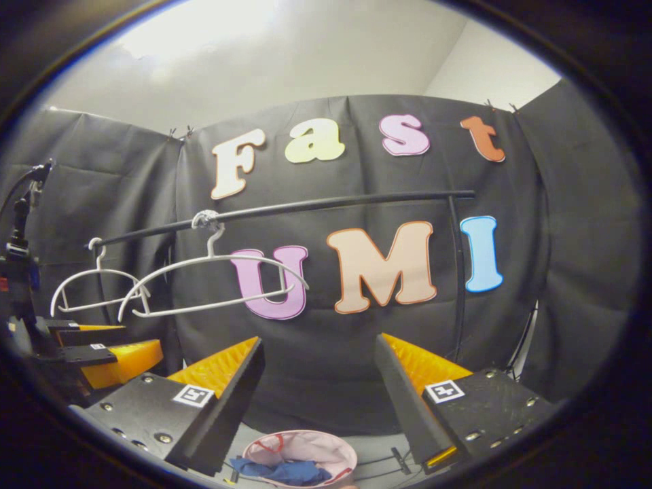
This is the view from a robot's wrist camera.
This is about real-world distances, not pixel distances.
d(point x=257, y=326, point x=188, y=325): 0.358 m
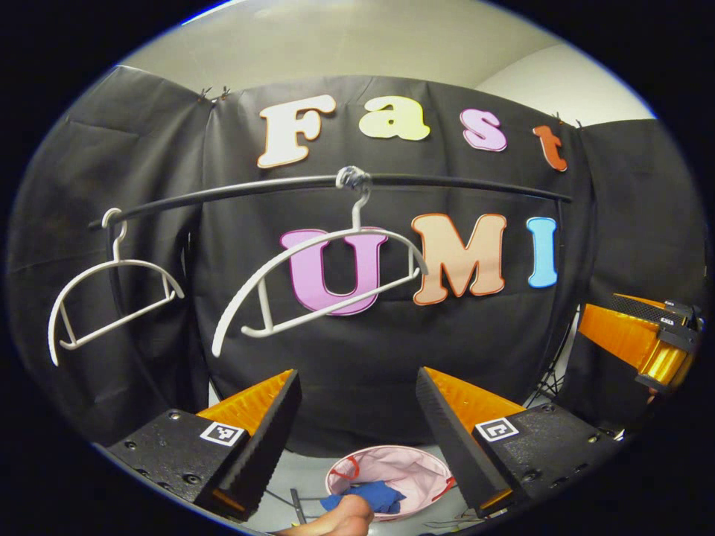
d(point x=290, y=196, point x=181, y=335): 0.588 m
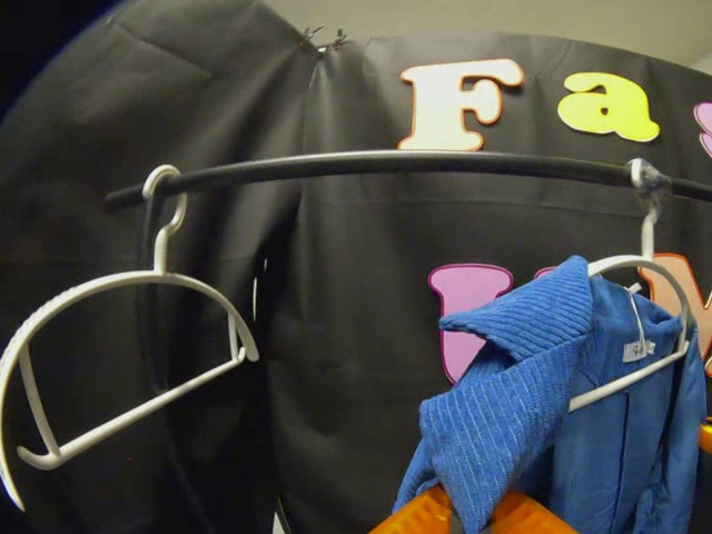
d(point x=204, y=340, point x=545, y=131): 0.756 m
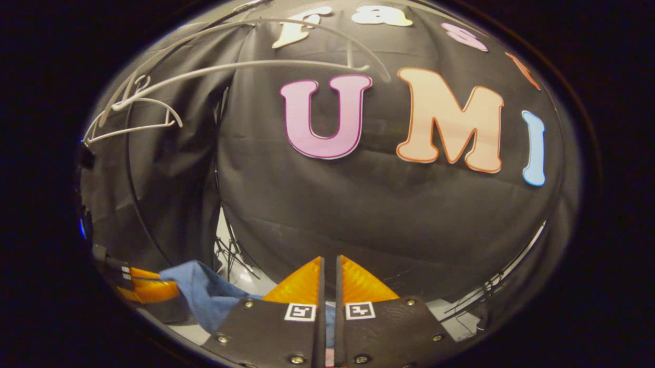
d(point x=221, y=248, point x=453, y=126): 1.193 m
